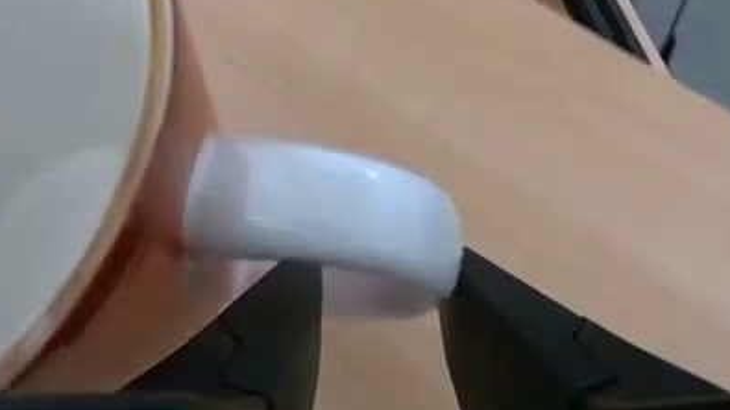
Q: Estimate depth: the spot at (x=531, y=320). Answer in cm.
A: About 7.8 cm.
Q: Please tell me the depth of the spot at (x=679, y=50) as seen from the camera. Answer in cm.
A: About 132.0 cm.
Q: Depth of the spot at (x=658, y=233) from the viewer? Answer in cm.
A: About 18.9 cm.
Q: Is the spot at (x=697, y=303) in excess of 8.4 cm from the lens?
A: Yes.
Q: Can you measure the spot at (x=531, y=320) to the spot at (x=679, y=50)? Answer in cm.
A: About 145.2 cm.
Q: What's the length of the vector from the spot at (x=697, y=303) to the spot at (x=464, y=159)? Answer in cm.
A: About 8.0 cm.
Q: Straight-line distance, the spot at (x=331, y=338) to the spot at (x=658, y=233)? Answer in cm.
A: About 10.5 cm.
Q: how far away is the spot at (x=464, y=159) from the camera in this shot
Answer in cm.
A: About 19.4 cm.
